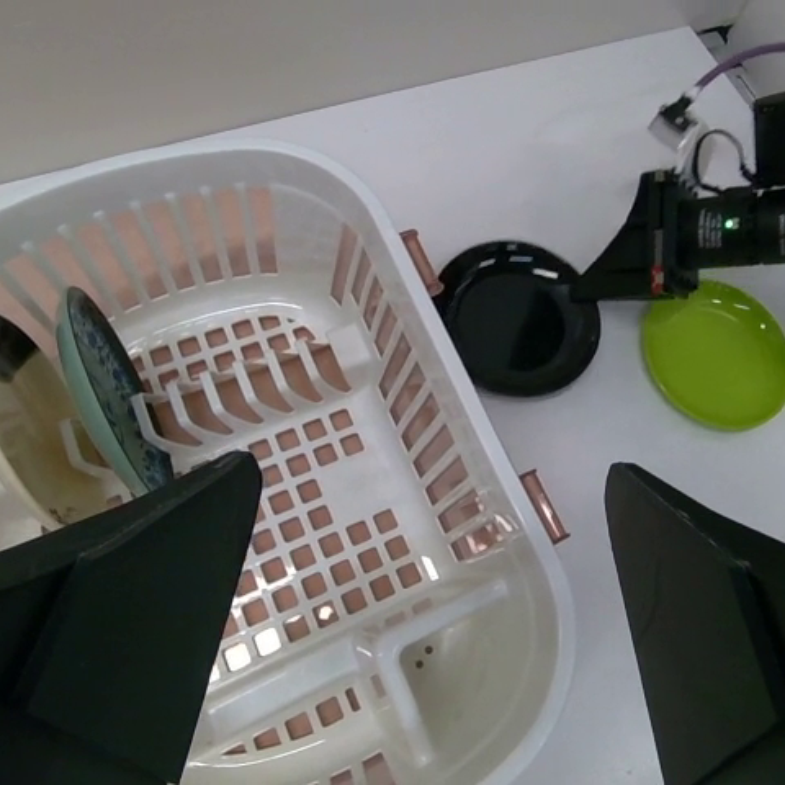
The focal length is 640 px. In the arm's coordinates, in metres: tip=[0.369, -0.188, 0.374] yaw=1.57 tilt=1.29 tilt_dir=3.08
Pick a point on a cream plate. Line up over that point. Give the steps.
Cream plate: at (5, 429)
Spot straight below the gripper: (354, 605)
Error right in the image ≈ -0.203 m
Error up in the image ≈ 0.078 m
Image right, in the arm's axes = (cos(yaw), sin(yaw)) = (cos(1.57), sin(1.57)) = (0.001, 1.000)
Image up, in the arm's axes = (-sin(yaw), cos(yaw)) = (-1.000, 0.001)
Move = error right × image right + error up × image up = -0.203 × (0.001, 1.000) + 0.078 × (-1.000, 0.001) = (-0.078, -0.203) m
New position = tip + move = (0.369, -0.188) + (-0.078, -0.203) = (0.291, -0.391) m
Distance to move = √((-0.078)² + (-0.203)²) = 0.217 m
Lined up already (within 0.02 m)? 0.217 ≥ 0.02, so no
